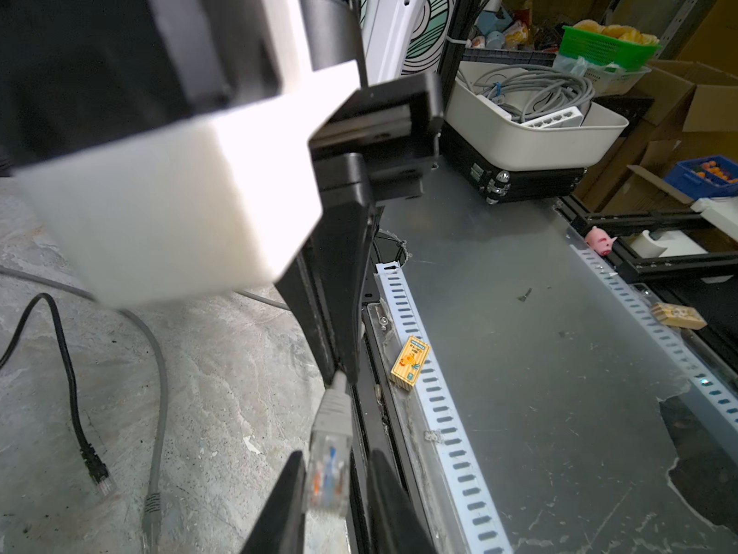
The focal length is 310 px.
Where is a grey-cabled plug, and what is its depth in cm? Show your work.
Position in the image: (328, 476)
Edge pixels: (310, 441), (351, 443)
Apparent size = √((351 − 310)² + (443 − 441)²) = 41 px
Real size ≈ 1.2 cm
Depth = focal length × real size ÷ apparent size = 310 × 1.2 ÷ 41 = 9.1 cm
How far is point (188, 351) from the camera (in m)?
0.375
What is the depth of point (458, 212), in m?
0.595
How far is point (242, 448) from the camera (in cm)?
31.5
